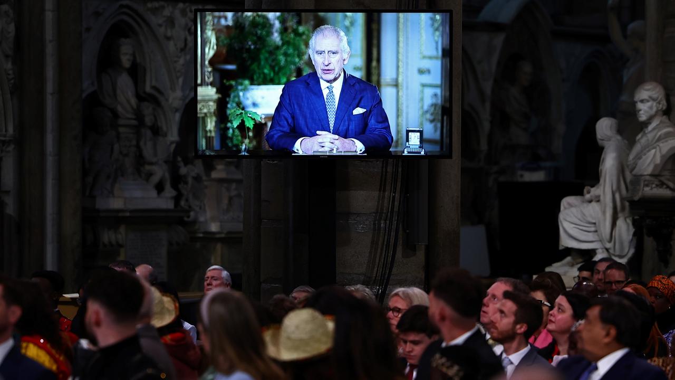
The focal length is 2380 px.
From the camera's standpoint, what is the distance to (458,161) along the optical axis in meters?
15.0

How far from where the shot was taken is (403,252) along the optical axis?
586 inches

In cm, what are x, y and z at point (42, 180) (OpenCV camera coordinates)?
(-271, -9, 2190)

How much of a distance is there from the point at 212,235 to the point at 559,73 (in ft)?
26.4

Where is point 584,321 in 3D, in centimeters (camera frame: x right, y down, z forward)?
(82, 44, 792)

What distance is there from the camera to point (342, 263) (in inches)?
583

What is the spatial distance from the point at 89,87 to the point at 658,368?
16.5 m

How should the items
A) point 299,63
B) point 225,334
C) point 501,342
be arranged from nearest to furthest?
point 225,334 < point 501,342 < point 299,63

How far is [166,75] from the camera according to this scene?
25307 mm

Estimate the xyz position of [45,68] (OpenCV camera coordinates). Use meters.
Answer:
(-2.70, -1.12, 21.95)

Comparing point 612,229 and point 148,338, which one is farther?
point 612,229

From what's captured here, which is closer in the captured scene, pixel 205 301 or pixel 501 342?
pixel 205 301

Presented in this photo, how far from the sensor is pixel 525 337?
884cm

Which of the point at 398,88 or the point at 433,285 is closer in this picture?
the point at 433,285

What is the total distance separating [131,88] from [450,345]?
18.0 metres

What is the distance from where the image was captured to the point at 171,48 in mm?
25337

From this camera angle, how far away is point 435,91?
14.0 m

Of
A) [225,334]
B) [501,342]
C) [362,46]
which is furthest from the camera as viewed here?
[362,46]

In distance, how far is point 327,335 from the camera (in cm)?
685

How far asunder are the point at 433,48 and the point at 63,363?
21.0 feet

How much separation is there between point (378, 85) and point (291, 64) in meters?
3.83

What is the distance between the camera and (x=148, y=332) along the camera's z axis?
7.37 meters

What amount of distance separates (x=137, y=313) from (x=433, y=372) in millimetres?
881
